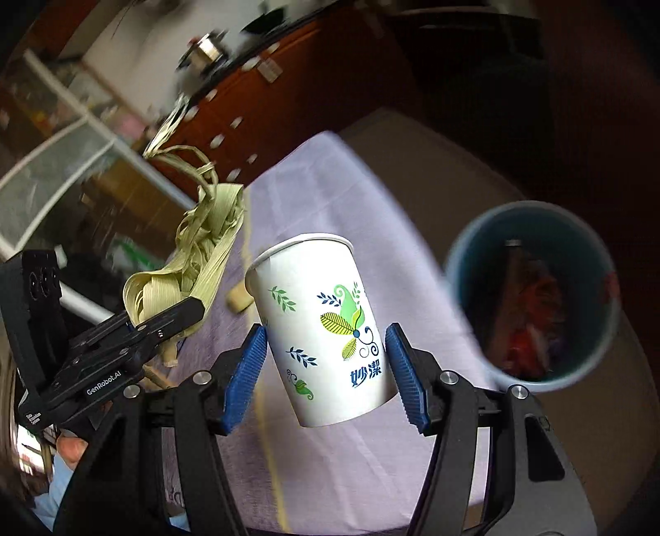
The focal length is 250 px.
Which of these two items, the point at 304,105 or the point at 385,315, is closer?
the point at 385,315

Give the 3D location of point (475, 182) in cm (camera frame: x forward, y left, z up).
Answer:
(77.0, -53.9, 30.3)

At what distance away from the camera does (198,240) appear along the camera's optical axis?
0.194 m

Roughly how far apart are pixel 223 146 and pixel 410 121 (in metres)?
1.011

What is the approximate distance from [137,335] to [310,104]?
4.559ft

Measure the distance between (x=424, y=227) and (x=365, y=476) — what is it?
2.565ft

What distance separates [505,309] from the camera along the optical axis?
10.40 inches

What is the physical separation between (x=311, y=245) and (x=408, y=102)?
1.183m

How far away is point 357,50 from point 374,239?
47.06 inches

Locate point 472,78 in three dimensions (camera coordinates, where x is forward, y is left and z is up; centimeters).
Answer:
(45.9, -39.4, 50.6)

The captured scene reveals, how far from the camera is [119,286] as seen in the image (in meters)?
1.245

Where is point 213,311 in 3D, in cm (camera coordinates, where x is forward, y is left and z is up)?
(38.3, 18.6, -7.5)

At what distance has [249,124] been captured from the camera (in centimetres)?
116.3

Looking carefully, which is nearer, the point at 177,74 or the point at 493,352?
the point at 493,352

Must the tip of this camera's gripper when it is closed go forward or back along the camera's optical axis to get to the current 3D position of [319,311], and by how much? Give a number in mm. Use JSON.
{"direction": "back", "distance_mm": 25}

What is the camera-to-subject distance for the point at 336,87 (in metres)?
1.127

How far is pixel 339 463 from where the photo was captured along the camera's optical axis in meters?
0.176

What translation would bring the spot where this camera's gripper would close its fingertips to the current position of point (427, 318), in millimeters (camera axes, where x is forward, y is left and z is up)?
(76, -87, -10)

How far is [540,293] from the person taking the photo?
0.269 meters

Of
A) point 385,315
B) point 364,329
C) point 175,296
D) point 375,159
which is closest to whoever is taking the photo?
point 364,329

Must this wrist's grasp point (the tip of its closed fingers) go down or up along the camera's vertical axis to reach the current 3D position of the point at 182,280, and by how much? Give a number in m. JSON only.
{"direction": "up", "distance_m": 0.024}

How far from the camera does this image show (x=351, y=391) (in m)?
0.096

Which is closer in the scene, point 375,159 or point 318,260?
point 318,260

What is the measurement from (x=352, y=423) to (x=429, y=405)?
15.5cm

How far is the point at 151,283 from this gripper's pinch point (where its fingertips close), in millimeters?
137

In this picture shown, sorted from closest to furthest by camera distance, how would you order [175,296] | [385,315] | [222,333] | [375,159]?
[175,296]
[385,315]
[222,333]
[375,159]

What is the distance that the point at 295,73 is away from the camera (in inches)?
40.01
